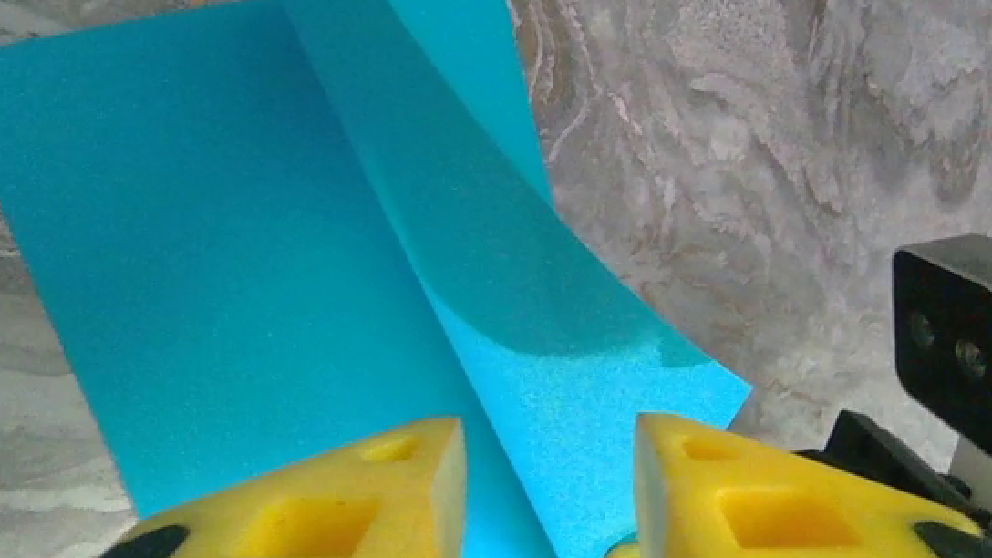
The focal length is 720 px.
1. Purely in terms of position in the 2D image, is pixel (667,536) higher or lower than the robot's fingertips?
lower
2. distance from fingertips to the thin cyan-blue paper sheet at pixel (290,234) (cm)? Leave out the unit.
5.6
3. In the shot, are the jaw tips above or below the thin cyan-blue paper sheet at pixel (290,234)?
below
